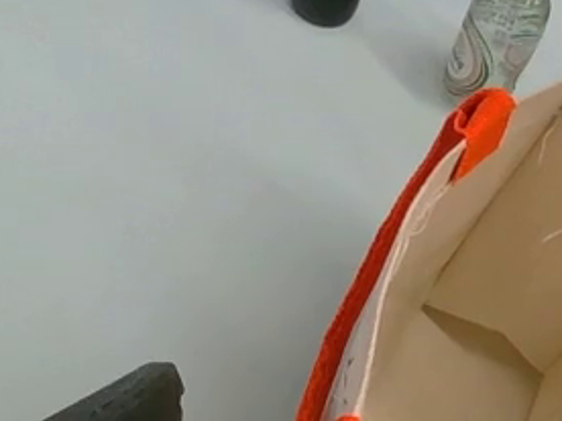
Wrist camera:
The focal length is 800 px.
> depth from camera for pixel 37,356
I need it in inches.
21.0 in
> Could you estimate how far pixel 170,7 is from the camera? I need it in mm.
739 mm
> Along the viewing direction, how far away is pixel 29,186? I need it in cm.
61.0 cm
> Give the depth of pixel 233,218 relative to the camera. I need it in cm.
61.5 cm
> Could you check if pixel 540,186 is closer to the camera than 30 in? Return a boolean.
True
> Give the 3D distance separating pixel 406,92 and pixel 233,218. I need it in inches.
8.4 in
